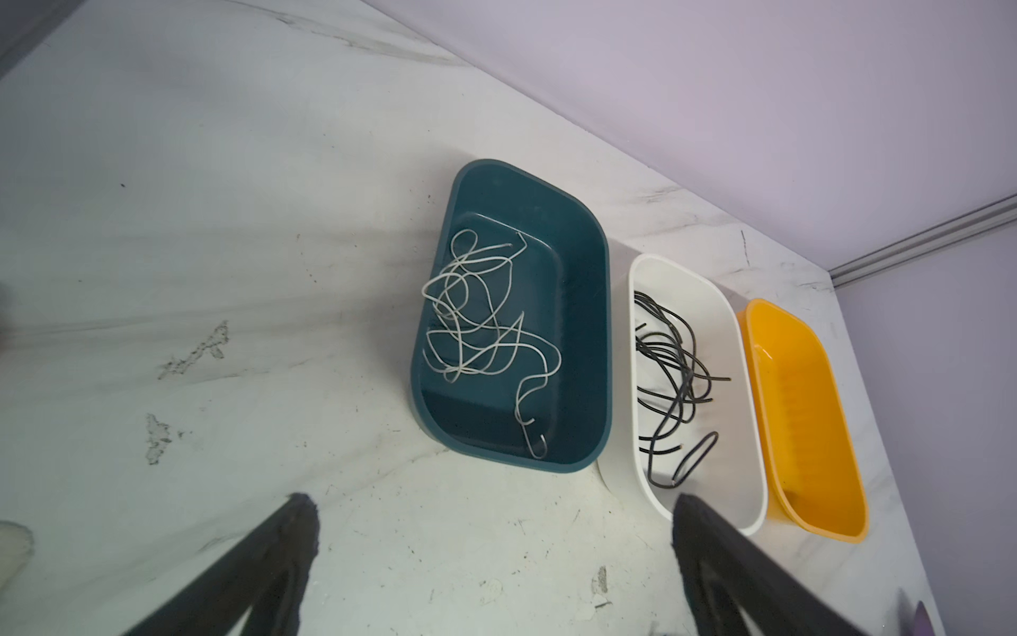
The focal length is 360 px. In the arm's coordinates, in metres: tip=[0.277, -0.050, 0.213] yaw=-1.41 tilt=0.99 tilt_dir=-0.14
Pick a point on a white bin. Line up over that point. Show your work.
White bin: pixel (725, 482)
Spot straight below the gripper: (382, 510)
Gap right in the image: about 0.330 m
Gap up in the image: about 0.018 m
Image right, in the arm's axes = (cos(yaw), sin(yaw)) = (cos(-1.41), sin(-1.41)) = (0.160, -0.987)
Image up, in the arm's axes = (-sin(yaw), cos(yaw)) = (0.987, 0.160)
Move = gap right * image right + gap up * image up = 0.330 * (0.160, -0.987) + 0.018 * (0.987, 0.160) = (0.071, -0.323) m
Goal = tip + move = (0.277, -0.050) + (0.071, -0.323) = (0.348, -0.373) m
Length of the move = sqrt(0.071^2 + (-0.323)^2) = 0.331 m
Lined up already (within 0.02 m)? 0.331 >= 0.02, so no
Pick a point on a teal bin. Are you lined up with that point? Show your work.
Teal bin: pixel (503, 202)
Spot straight below the gripper: (382, 510)
Gap right in the image: about 0.079 m
Gap up in the image: about 0.261 m
Image right, in the arm's axes = (cos(yaw), sin(yaw)) = (cos(-1.41), sin(-1.41)) = (0.160, -0.987)
Image up, in the arm's axes = (-sin(yaw), cos(yaw)) = (0.987, 0.160)
Move = gap right * image right + gap up * image up = 0.079 * (0.160, -0.987) + 0.261 * (0.987, 0.160) = (0.270, -0.036) m
Goal = tip + move = (0.277, -0.050) + (0.270, -0.036) = (0.547, -0.086) m
Length of the move = sqrt(0.270^2 + (-0.036)^2) = 0.272 m
Lined up (within 0.02 m)? 0.272 >= 0.02, so no
